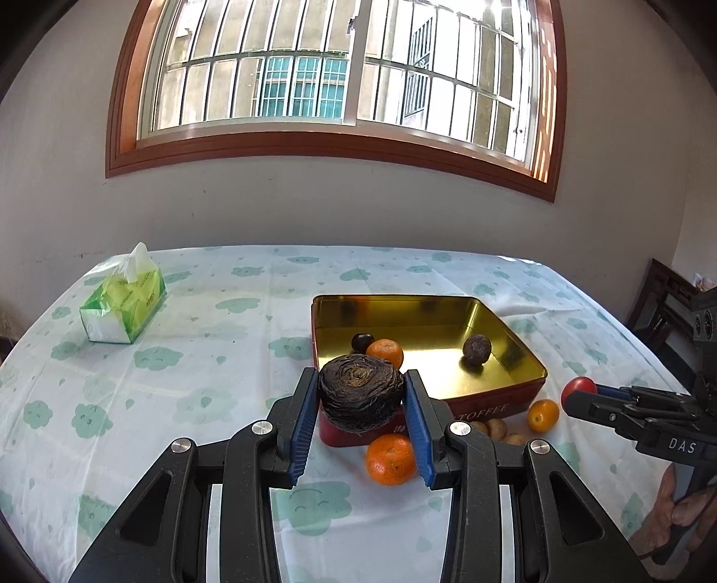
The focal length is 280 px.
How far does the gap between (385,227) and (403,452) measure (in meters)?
0.678

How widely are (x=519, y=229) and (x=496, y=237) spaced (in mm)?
112

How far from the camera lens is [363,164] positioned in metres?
0.673

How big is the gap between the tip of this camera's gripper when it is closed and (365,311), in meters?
0.227

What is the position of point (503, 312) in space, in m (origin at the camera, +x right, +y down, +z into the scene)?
(0.260, 0.015, 0.451)

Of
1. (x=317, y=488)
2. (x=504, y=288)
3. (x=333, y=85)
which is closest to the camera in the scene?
(x=317, y=488)

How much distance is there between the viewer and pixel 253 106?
0.702 metres

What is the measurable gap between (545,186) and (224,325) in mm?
1059

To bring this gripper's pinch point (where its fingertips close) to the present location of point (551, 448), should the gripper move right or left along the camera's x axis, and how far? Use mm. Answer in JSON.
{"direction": "right", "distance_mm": 59}

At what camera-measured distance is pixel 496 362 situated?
0.327 meters

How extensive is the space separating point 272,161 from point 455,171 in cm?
51.7

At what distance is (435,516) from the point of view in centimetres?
15.5

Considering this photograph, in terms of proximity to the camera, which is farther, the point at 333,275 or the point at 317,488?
the point at 333,275

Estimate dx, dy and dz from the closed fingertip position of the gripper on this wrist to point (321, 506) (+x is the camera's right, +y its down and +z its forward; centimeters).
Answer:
(-2.8, 11.2, 2.9)

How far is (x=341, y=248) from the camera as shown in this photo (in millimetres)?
649

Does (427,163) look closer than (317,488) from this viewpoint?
No

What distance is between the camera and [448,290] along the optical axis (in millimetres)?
506

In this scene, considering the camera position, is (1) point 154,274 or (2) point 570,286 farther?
(2) point 570,286

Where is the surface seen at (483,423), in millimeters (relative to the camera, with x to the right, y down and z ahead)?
(123, 119, 237)

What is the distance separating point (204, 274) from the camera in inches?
18.18

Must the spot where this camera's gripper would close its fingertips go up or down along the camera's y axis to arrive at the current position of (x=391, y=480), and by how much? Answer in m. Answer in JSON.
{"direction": "down", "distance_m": 0.091}

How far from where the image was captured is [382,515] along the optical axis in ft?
0.515

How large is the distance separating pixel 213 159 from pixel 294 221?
0.294 meters

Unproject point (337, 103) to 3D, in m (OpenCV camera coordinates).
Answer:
(-0.075, -0.673, 0.746)

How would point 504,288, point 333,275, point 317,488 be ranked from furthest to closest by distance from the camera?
point 504,288
point 333,275
point 317,488

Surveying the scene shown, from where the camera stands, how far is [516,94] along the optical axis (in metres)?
0.776

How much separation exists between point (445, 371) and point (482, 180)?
69.2 cm
